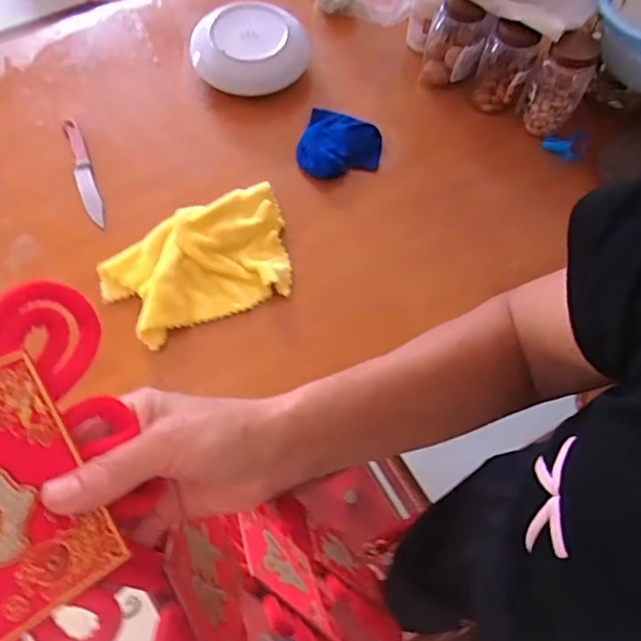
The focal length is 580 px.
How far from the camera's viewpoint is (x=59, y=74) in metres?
0.92

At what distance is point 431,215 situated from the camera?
2.749 feet

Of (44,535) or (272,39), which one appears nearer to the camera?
(44,535)

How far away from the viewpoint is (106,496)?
0.912ft

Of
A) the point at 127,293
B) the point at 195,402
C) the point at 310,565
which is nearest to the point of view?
the point at 195,402

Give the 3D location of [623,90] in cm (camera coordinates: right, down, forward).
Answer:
(44.1, -33.5, 84.3)

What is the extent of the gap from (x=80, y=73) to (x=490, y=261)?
698mm

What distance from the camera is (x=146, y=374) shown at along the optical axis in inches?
28.81

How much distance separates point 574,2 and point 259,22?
0.47m

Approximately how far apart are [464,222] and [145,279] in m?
0.45

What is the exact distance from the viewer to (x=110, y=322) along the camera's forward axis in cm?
75.3

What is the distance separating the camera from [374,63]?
0.94 metres

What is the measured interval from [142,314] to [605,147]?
26.70 inches

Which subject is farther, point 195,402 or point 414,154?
point 414,154

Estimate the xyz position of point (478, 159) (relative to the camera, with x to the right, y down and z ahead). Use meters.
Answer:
(0.239, -0.243, 0.876)

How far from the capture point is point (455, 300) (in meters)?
0.80

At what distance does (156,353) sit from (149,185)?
263 millimetres

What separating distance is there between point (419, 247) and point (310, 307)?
7.16 inches

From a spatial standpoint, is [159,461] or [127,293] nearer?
[159,461]

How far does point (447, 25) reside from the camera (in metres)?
0.84

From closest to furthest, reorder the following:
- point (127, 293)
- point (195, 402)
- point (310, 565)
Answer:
point (195, 402)
point (310, 565)
point (127, 293)

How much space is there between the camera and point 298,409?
326 mm

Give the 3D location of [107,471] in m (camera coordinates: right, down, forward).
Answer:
(-0.103, 0.073, 0.281)
